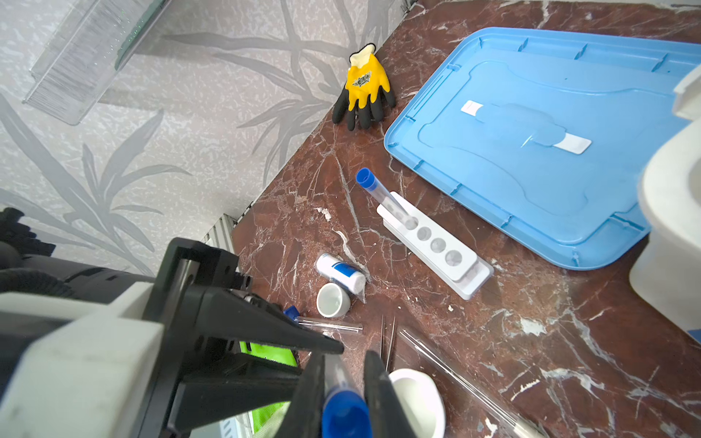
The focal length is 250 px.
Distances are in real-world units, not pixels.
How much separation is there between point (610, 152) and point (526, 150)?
7.4cm

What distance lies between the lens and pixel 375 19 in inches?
24.49

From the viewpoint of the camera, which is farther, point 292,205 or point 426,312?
point 292,205

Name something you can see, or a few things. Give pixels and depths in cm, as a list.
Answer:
- long tube (447,367): 28.0 cm
- bottle (341,271): 37.1 cm
- rack (464,267): 26.3 cm
- cup (333,299): 36.5 cm
- bowl (417,398): 27.5 cm
- tweezers (391,341): 31.8 cm

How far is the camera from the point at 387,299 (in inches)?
13.73

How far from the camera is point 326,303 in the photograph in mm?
365

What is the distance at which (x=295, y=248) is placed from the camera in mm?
493

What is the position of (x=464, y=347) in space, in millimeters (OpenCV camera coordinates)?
(138, 134, 278)

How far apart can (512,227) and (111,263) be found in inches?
34.80

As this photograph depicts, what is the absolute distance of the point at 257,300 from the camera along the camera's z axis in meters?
0.17

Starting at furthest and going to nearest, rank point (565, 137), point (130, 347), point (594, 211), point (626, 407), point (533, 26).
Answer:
point (533, 26) → point (565, 137) → point (594, 211) → point (626, 407) → point (130, 347)

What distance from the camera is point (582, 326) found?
23.2cm

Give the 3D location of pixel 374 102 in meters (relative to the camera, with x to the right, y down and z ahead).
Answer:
(0.063, -0.212, 0.475)

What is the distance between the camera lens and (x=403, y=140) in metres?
0.43

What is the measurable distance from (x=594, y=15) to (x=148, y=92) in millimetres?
748

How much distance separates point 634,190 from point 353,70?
0.49 metres

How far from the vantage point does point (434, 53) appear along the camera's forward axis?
1.557 ft

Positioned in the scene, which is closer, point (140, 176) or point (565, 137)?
point (565, 137)
